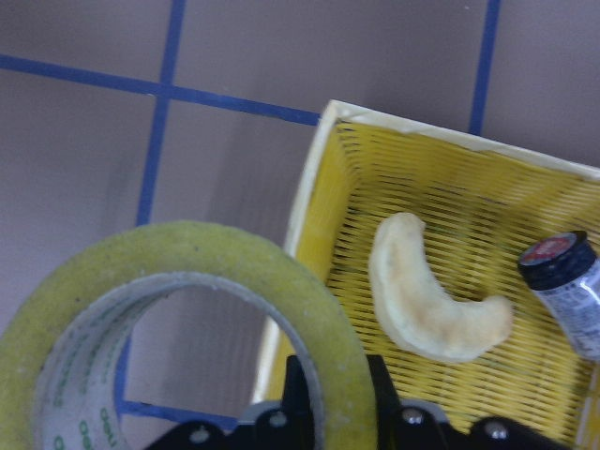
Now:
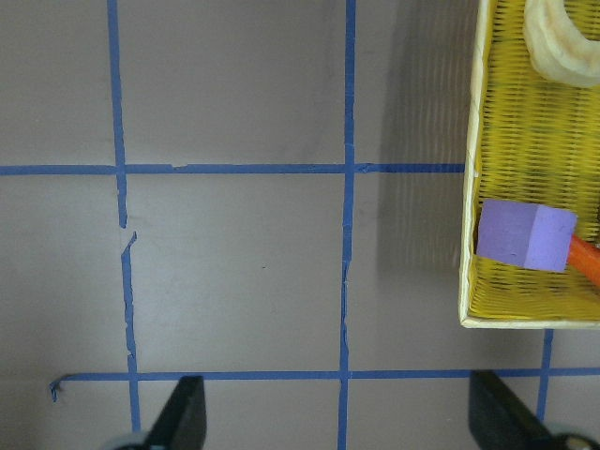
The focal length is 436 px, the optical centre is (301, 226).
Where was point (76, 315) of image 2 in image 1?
out of view
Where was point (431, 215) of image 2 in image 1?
out of view
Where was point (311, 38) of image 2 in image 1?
[88, 223]
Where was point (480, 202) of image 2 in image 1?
out of view
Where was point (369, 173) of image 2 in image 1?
[142, 419]
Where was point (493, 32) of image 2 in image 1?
[333, 257]
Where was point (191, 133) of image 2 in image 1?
out of view
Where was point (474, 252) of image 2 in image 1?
out of view
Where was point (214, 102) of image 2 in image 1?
out of view
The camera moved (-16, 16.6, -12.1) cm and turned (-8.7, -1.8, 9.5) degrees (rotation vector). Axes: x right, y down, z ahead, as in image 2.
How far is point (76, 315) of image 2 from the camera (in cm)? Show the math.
In image 1: out of view, so can't triangulate
Estimated depth ≈ 48.6 cm
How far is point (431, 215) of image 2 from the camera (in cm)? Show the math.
In image 1: out of view, so can't triangulate
Estimated depth ≈ 47.3 cm
